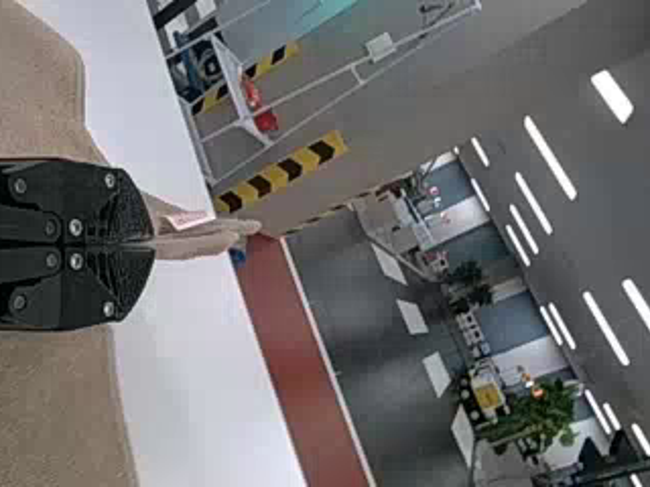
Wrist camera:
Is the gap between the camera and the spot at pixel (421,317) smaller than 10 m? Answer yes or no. yes
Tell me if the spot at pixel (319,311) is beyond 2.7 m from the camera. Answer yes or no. yes
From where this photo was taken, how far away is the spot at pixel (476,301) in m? about 14.47 m
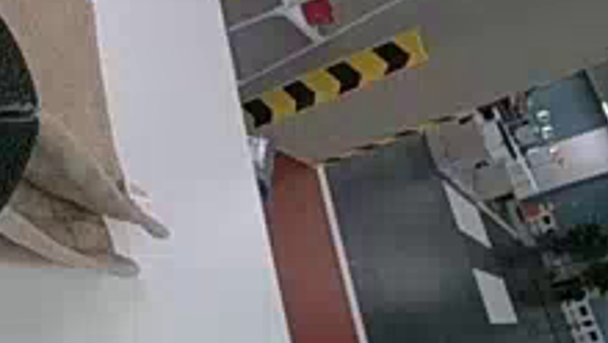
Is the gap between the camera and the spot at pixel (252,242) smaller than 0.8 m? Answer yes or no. yes
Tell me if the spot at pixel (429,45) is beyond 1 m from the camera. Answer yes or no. yes
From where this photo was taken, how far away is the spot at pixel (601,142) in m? about 13.45 m
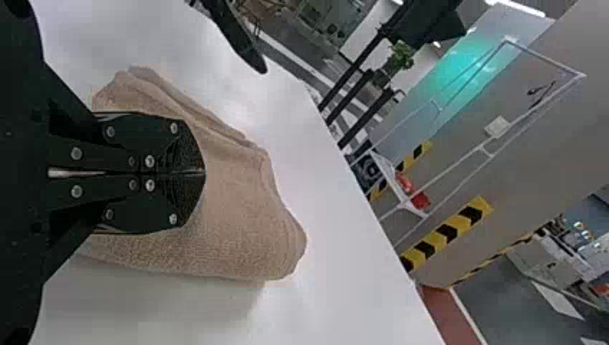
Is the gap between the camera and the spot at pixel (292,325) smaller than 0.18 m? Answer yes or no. no
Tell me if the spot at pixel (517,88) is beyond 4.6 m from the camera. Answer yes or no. no
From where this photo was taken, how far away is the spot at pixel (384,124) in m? about 2.83 m
